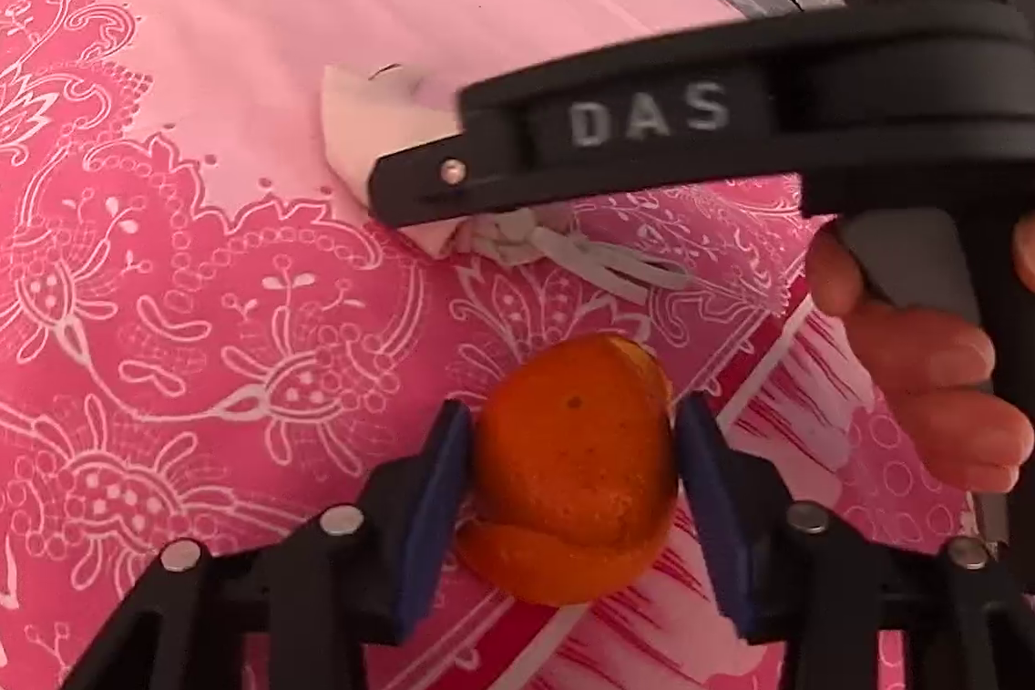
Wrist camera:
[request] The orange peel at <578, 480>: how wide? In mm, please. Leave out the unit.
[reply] 42
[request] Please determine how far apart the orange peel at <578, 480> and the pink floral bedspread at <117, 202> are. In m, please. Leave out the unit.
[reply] 0.134
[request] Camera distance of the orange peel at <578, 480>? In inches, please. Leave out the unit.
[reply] 4.0
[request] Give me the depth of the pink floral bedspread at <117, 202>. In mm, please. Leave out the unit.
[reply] 111
